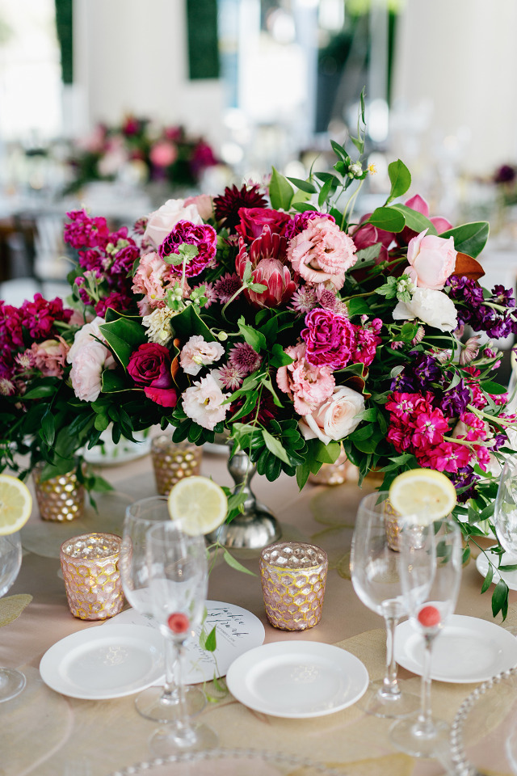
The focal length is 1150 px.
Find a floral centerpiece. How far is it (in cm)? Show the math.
Pixel: (140, 154)
Edges: (71, 154), (213, 153)
Apparent size = sqrt((213 - 71)^2 + (154 - 153)^2) = 142 px
True size: about 57.5 cm
Distance = focal length * true size / apparent size = 1150 * 57.5 / 142 = 465.7 cm
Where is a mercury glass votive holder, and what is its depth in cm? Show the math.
Pixel: (293, 584)
Edges: (292, 541), (295, 630)
Apparent size = sqrt((295 - 292)^2 + (630 - 541)^2) = 89 px
True size: about 8.9 cm
Distance = focal length * true size / apparent size = 1150 * 8.9 / 89 = 115.0 cm
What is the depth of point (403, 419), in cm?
115.9
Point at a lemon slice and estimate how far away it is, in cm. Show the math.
Pixel: (422, 495)
Edges: (389, 489), (456, 499)
Apparent size = sqrt((456 - 389)^2 + (499 - 489)^2) = 68 px
True size: about 6.1 cm
Distance = focal length * true size / apparent size = 1150 * 6.1 / 68 = 103.2 cm
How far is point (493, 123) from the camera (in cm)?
527.3
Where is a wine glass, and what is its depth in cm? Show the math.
Pixel: (427, 619)
Edges: (421, 757), (435, 522)
Apparent size = sqrt((435 - 421)^2 + (757 - 522)^2) = 235 px
True size: about 20.5 cm
Distance = focal length * true size / apparent size = 1150 * 20.5 / 235 = 100.3 cm
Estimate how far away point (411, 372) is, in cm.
120.2
